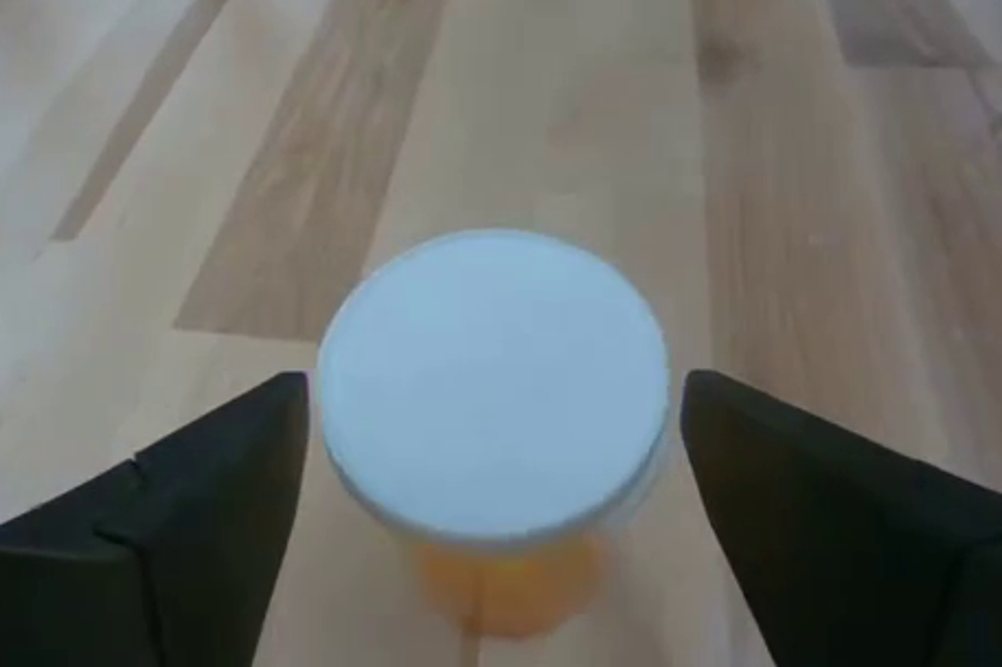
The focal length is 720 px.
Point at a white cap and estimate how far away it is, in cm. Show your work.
Location: (494, 369)
Endpoints: (319, 388), (667, 388)
Size in pixels = 667 - 319 = 348 px
Actual size ≈ 4.3 cm
Depth = focal length × actual size / size in pixels = 720 × 4.3 / 348 = 8.9 cm
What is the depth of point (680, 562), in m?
0.135
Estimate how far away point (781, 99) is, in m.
0.211
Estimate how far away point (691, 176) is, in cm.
19.6
